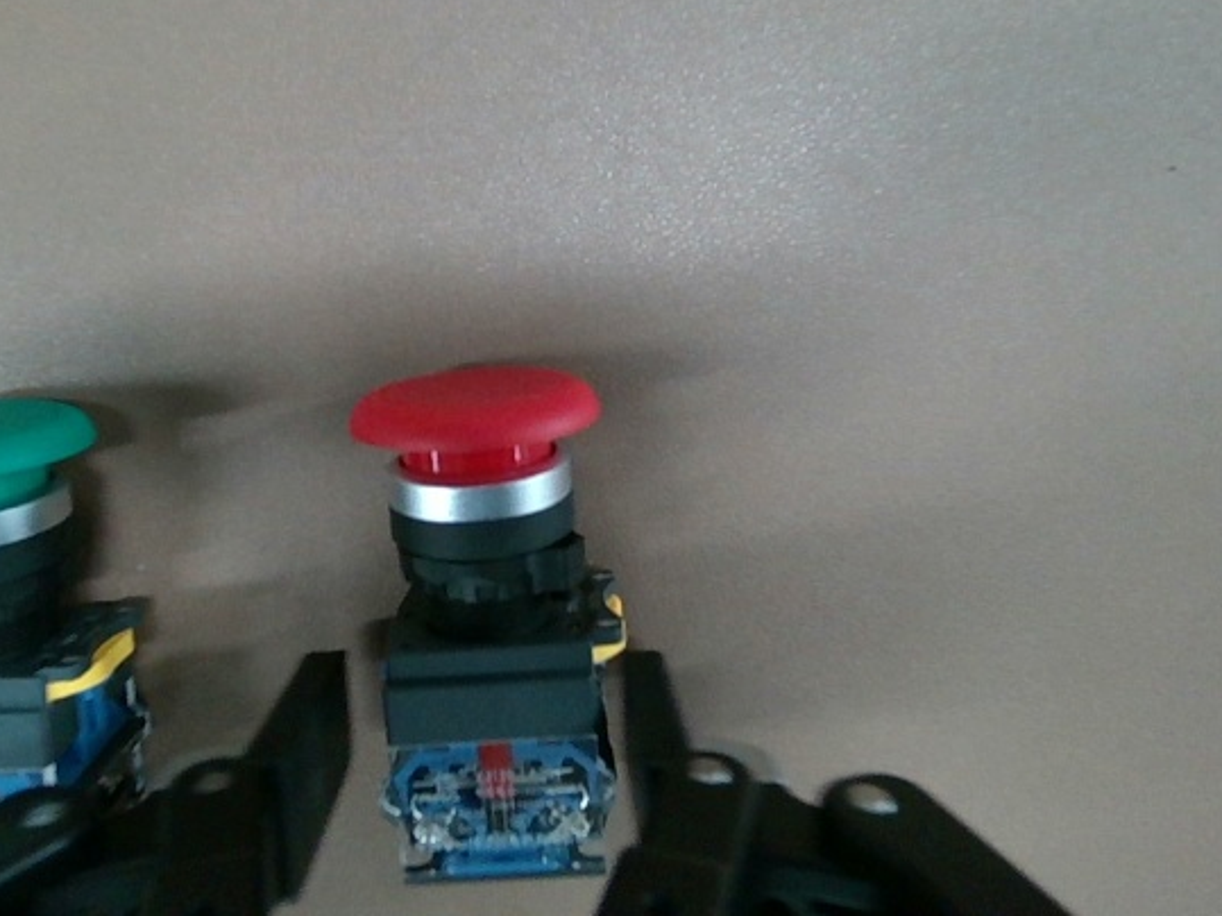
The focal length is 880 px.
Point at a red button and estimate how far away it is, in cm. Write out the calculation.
Pixel: (486, 422)
Endpoints: (350, 425), (590, 425)
Size in the image = 590 - 350 = 240 px
True size ≈ 3.8 cm
Depth = focal length × true size / size in the image = 880 × 3.8 / 240 = 13.9 cm
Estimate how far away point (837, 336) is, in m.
0.16
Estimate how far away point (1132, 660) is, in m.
0.16
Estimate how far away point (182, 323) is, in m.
0.16
